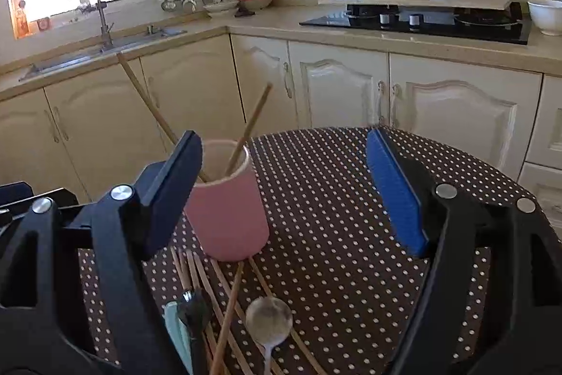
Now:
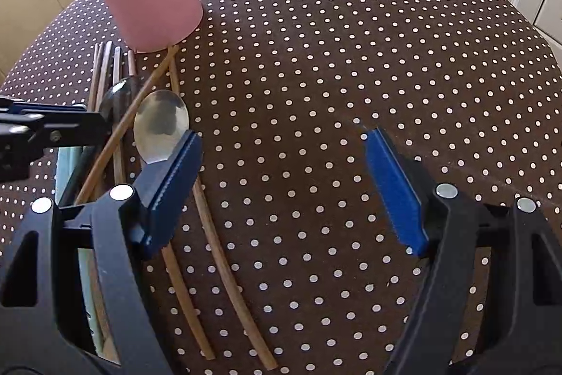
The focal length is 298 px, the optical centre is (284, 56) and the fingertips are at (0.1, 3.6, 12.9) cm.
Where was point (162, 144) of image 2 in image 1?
[273, 332]
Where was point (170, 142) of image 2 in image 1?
[279, 330]
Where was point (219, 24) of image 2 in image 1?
[286, 238]
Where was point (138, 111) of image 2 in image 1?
[239, 309]
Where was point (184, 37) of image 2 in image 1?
[260, 249]
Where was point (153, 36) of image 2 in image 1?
[237, 251]
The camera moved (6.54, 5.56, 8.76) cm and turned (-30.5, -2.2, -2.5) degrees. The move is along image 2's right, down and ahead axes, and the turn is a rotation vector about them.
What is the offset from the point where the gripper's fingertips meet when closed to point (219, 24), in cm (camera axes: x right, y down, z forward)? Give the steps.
Match in image 1: (286, 238)
Lens distortion: significant, but it mostly cancels in the depth
With the camera's turn undone = (286, 238) rotated by (30.5, 2.2, 2.5) degrees = (293, 61)
Shift in x = 293 - 219 = 74 px
Pixels from centre = 293 - 284 = 9 px
Depth = (focal length × move right - pixels from centre × move ahead) / shift = (298 × 6.54 - 9 × 8.76) / 74 = (1948.92 - 78.84) / 74 = 1870.08 / 74 = 25.3 cm
Right of the camera = (x - centre x) × depth / focal length = (219 - 284) × 25.3 / 298 = -5.5 cm
Down from the camera = (y - centre y) × depth / focal length = (24 - 56) × 25.3 / 298 = -2.7 cm
From the fingertips = (right, down, depth) - fingertips = (-5.5, -2.7, 25.3) - (0.1, 3.6, 12.9) = (-5.6, -6.3, 12.4) cm
Between the fingers? no
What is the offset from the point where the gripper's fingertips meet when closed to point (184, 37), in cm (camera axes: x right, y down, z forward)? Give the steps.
Match in image 1: (260, 249)
Lens distortion: significant, but it mostly cancels in the depth
With the camera's turn undone = (260, 249) rotated by (30.5, 2.2, 2.5) degrees = (271, 68)
Shift in x = 271 - 184 = 87 px
Pixels from centre = 271 - 284 = -13 px
Depth = (focal length × move right - pixels from centre × move ahead) / shift = (298 × 6.54 - (-13) × 8.76) / 87 = (1948.92 - (-113.88)) / 87 = 2062.8 / 87 = 23.7 cm
Right of the camera ≈ -8.3 cm
Down from the camera ≈ -1.6 cm
From the fingertips = (right, down, depth) - fingertips = (-8.3, -1.6, 23.7) - (0.1, 3.6, 12.9) = (-8.4, -5.2, 10.8) cm
Between the fingers? no
